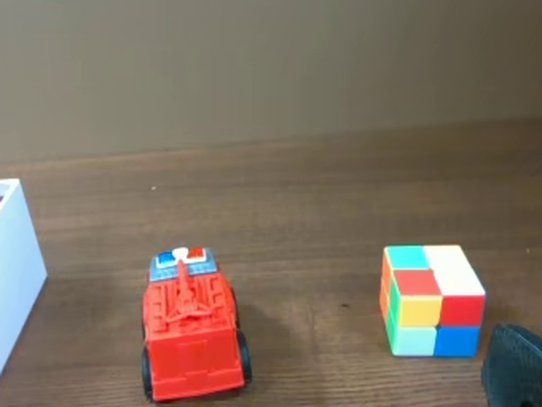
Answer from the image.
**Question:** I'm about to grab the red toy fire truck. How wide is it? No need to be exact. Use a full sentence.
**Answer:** The real-world width of the red toy fire truck is close to 51 millimeters.

